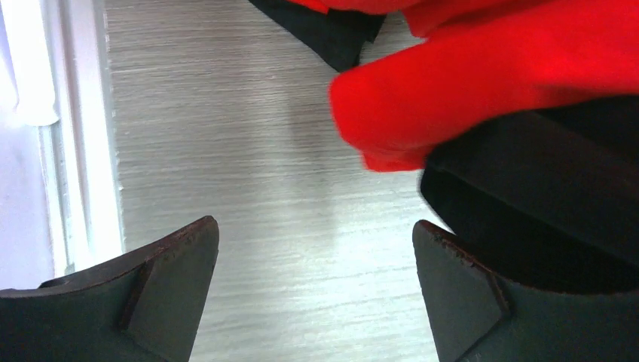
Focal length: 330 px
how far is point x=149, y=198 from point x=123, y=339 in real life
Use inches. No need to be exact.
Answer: 9
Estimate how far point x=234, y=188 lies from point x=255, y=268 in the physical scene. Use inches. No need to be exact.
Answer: 3
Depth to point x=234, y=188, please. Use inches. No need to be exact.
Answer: 12
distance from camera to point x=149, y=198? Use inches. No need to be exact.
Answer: 11
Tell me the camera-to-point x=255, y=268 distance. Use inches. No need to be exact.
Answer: 12
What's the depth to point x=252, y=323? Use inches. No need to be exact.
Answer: 12
